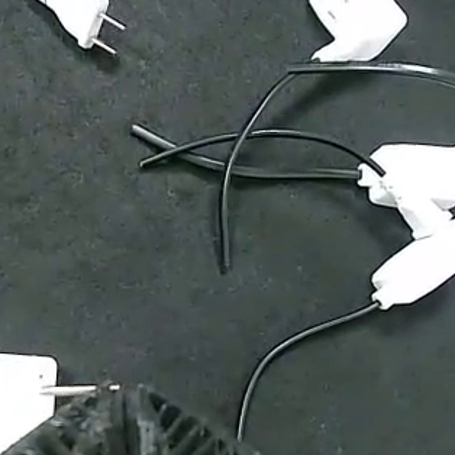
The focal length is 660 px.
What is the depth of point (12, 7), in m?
0.33
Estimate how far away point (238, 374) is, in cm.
32.0
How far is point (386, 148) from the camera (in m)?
0.35
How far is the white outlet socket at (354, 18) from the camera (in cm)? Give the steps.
True size ≈ 4.7 cm
Edge pixels: (319, 18), (407, 18)
Size in the image = 407 - 319 = 88 px
Distance from the camera = focal length * true size / size in the image = 660 * 4.7 / 88 = 35.2 cm
